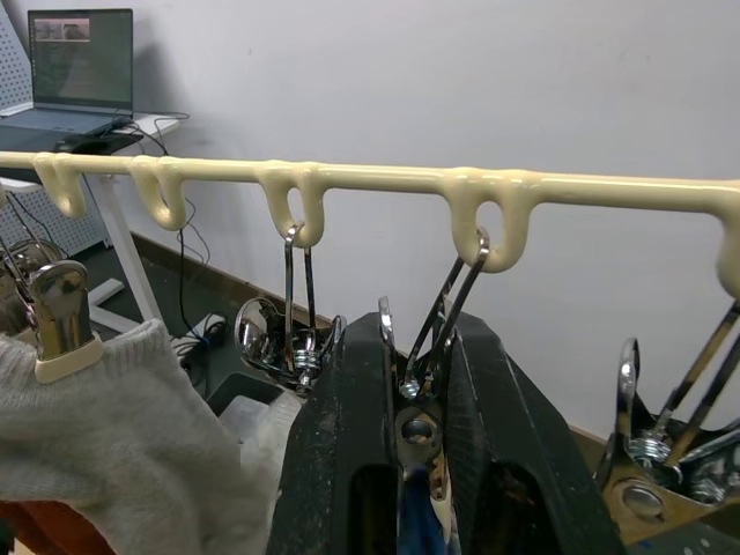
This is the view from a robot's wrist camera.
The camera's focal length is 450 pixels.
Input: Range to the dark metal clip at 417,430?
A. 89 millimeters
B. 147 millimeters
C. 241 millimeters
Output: A
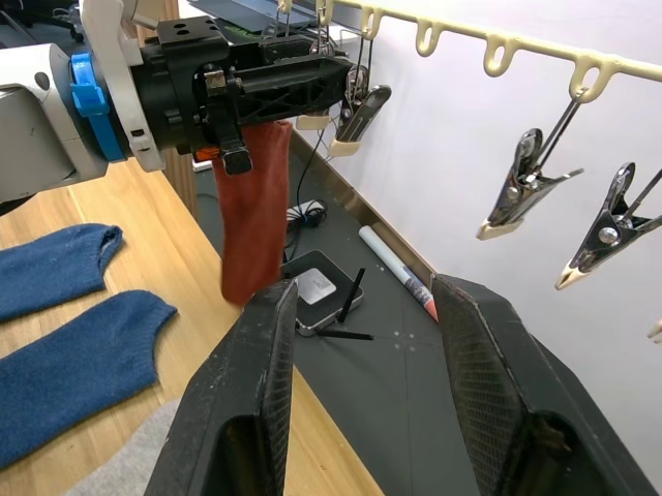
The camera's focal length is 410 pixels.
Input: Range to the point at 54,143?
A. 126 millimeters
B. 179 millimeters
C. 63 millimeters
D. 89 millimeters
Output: B
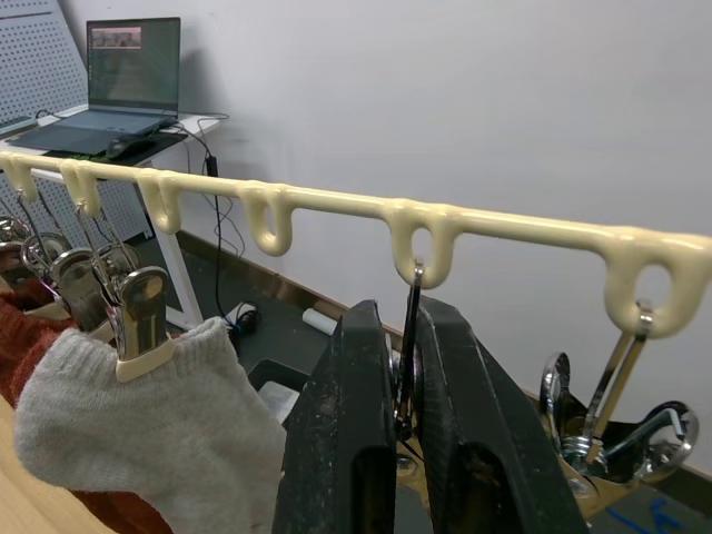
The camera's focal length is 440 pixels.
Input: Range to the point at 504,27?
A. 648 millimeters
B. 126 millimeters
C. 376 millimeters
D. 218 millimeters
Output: A
